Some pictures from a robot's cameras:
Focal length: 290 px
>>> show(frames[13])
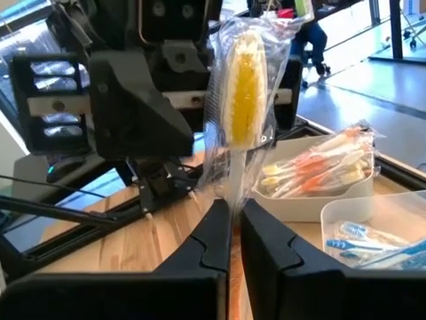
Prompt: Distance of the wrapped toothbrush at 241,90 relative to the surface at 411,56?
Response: Best guess: 3.53 metres.

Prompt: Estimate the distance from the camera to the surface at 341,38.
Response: Roughly 3.57 metres.

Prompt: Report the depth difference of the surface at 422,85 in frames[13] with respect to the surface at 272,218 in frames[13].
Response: About 2.26 metres further away.

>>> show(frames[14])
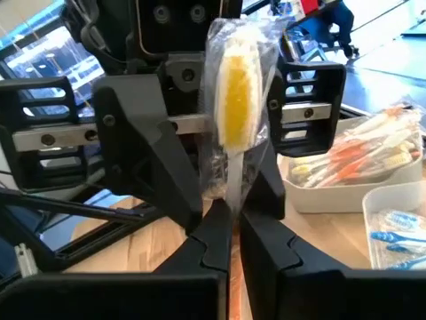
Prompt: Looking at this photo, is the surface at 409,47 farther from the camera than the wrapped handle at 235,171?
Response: yes

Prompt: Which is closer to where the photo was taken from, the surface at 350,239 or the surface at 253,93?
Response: The surface at 253,93 is in front.

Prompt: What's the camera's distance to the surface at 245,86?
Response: I'd say 0.08 metres.

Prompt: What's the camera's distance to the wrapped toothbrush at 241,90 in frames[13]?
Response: It's roughly 0.08 metres from the lens.

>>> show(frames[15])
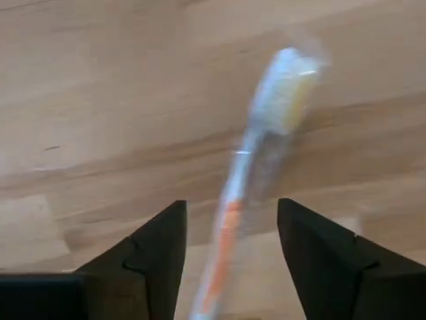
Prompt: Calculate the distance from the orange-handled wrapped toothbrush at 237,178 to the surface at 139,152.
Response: Approximately 0.05 metres.

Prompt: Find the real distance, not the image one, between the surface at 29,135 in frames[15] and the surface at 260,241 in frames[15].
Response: It's about 0.12 metres.

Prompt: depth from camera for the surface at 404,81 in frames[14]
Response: 2.31 metres, roughly.

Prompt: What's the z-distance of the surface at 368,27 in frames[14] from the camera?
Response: The camera is 3.40 metres from the surface at 368,27 in frames[14].

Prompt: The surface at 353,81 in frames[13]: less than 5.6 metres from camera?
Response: yes

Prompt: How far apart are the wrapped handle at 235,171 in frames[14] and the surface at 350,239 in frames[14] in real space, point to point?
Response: Somewhere around 0.36 metres.

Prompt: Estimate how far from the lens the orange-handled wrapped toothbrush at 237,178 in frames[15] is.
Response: Maybe 0.14 metres.

